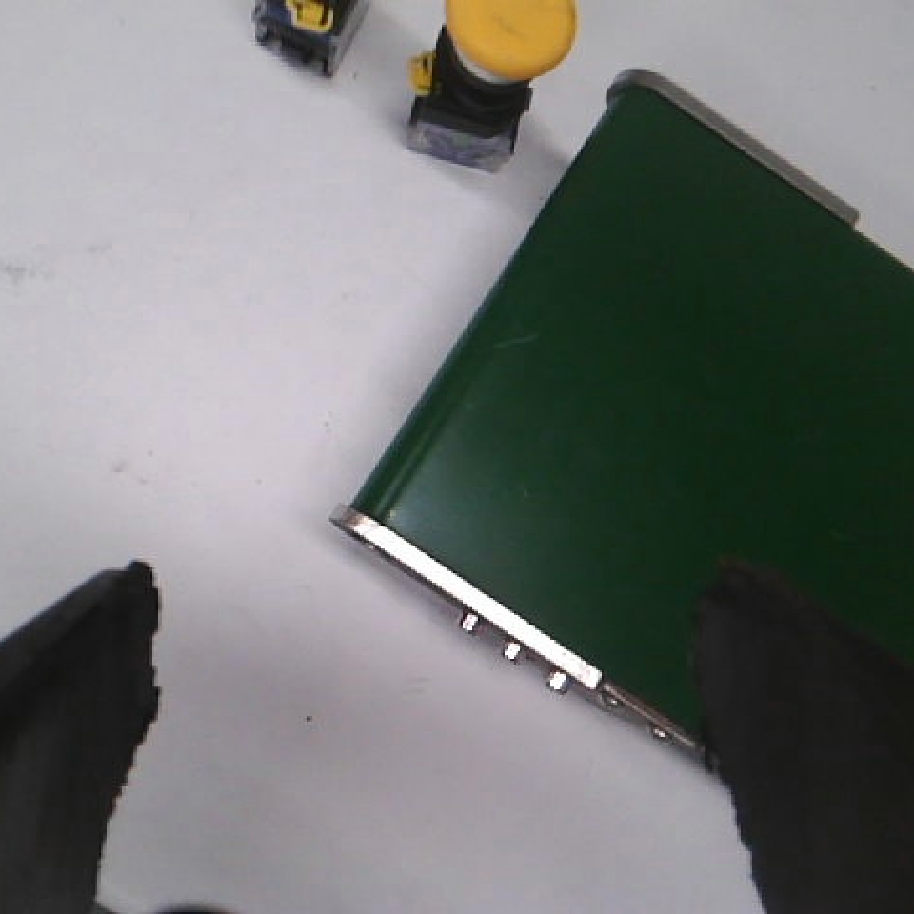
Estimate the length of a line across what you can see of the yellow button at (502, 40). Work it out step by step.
Real size ≈ 3.4 cm
Edge pixels: (454, 40), (572, 40)
Apparent size = 572 − 454 = 118 px
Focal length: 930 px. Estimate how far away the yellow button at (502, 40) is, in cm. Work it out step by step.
Distance = focal length × real size / apparent size = 930 × 3.4 / 118 = 26.8 cm
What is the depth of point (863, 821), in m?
0.081
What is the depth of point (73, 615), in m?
0.099
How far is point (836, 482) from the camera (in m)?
0.267
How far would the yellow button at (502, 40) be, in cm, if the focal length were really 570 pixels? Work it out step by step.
Distance = focal length × real size / apparent size = 570 × 3.4 / 118 = 16.4 cm
